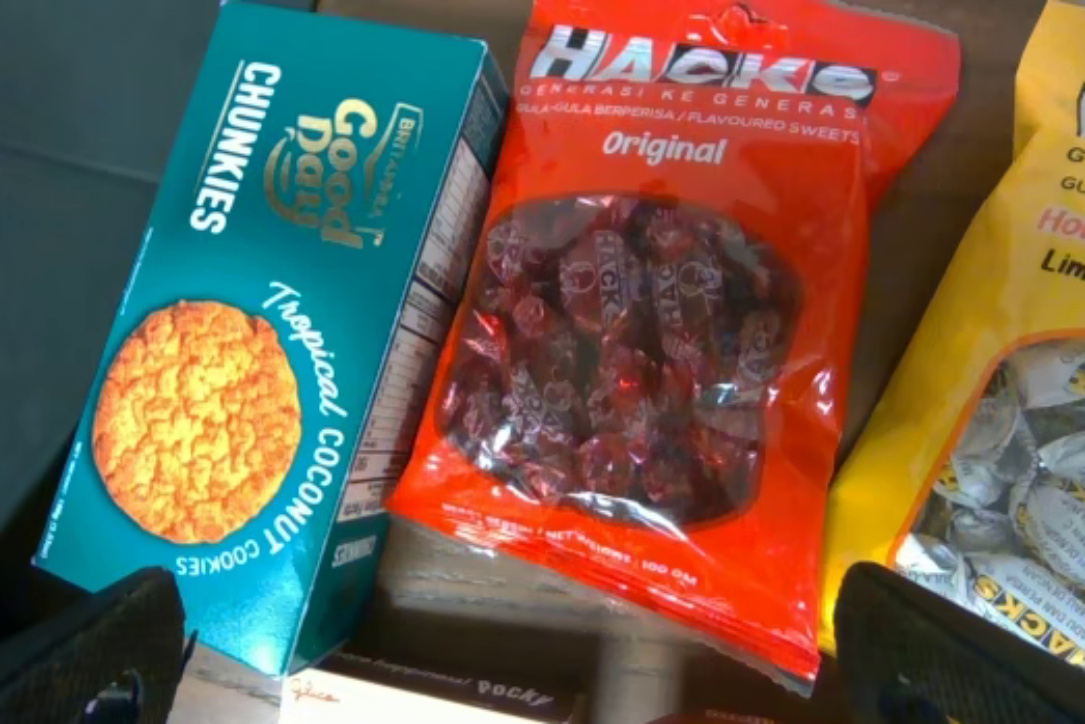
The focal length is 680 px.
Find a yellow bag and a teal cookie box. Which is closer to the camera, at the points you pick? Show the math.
Yellow bag: at (1044, 415), depth ≈ 13.7 cm
Teal cookie box: at (276, 330), depth ≈ 16.6 cm
Depths: 13.7 < 16.6
Answer: yellow bag
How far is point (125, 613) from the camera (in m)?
0.082
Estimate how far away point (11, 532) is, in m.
0.231
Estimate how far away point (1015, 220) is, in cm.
14.2
